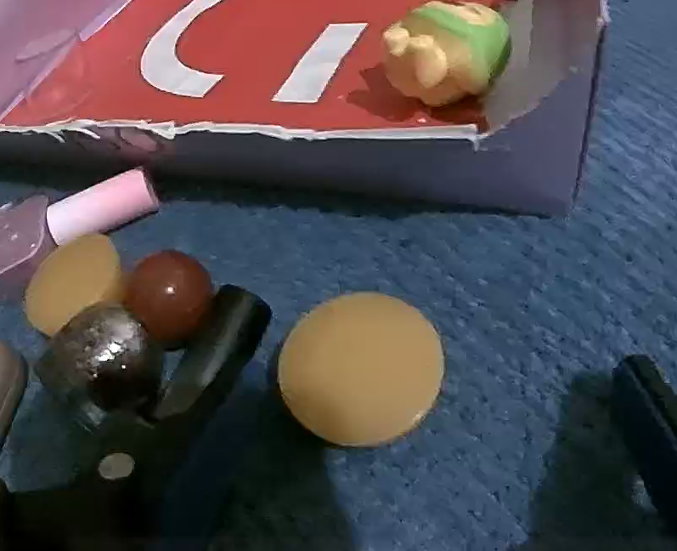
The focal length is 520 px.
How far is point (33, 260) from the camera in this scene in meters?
0.161

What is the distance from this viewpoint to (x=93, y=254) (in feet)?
0.499

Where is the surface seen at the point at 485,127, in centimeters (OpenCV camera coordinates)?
(5.0, -5.1, 17.1)

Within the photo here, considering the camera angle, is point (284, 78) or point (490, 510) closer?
point (490, 510)

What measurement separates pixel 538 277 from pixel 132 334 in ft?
0.361

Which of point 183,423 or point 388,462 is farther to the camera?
point 388,462

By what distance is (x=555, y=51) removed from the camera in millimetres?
191

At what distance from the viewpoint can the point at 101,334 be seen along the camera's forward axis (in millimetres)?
124

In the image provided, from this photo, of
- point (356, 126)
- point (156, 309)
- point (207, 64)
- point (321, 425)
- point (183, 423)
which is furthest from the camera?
point (207, 64)

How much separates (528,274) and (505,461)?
0.176ft

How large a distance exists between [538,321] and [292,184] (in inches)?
3.42

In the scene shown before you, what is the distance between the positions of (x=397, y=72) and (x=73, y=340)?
0.131 meters

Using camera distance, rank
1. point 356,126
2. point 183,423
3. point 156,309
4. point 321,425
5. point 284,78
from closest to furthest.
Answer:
point 183,423, point 321,425, point 156,309, point 356,126, point 284,78

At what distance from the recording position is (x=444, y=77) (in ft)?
0.521

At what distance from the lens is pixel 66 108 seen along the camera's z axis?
238 mm

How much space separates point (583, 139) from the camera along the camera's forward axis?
0.394 ft

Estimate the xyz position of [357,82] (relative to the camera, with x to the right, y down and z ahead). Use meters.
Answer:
(0.006, -0.077, 0.199)

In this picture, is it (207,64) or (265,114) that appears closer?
(265,114)

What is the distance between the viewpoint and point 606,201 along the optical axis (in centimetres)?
14.7

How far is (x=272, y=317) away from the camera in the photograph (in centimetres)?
14.7

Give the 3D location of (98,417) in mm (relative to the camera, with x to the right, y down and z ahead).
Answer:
(-62, 37, 120)

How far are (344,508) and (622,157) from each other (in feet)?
0.462

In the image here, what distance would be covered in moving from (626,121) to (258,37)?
0.580 ft
